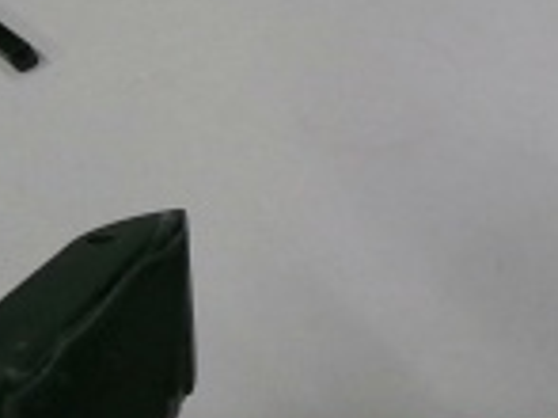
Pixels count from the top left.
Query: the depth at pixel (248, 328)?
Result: From the viewpoint of this photo, pixel (248, 328) is 15.7cm away.
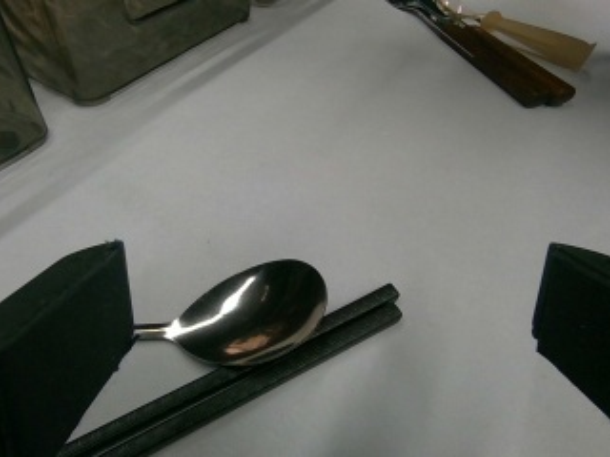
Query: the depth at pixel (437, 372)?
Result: From the viewpoint of this photo, pixel (437, 372) is 14.2cm away.
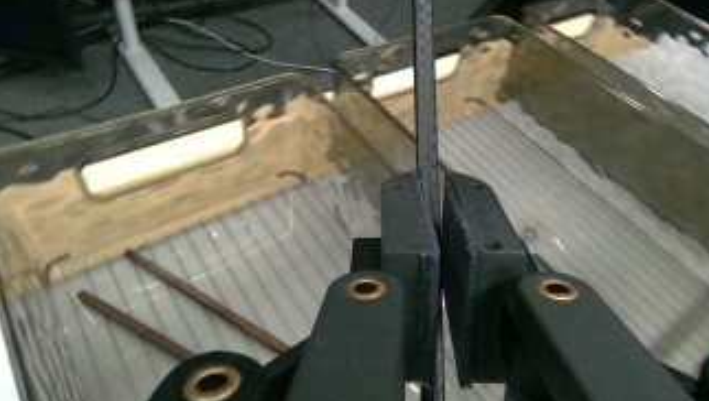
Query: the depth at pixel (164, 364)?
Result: From the viewpoint of this photo, pixel (164, 364) is 23.2cm away.
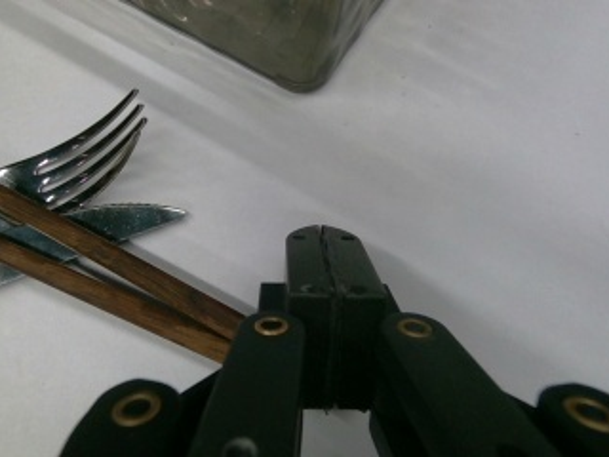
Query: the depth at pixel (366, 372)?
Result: From the viewpoint of this photo, pixel (366, 372) is 7.6cm away.
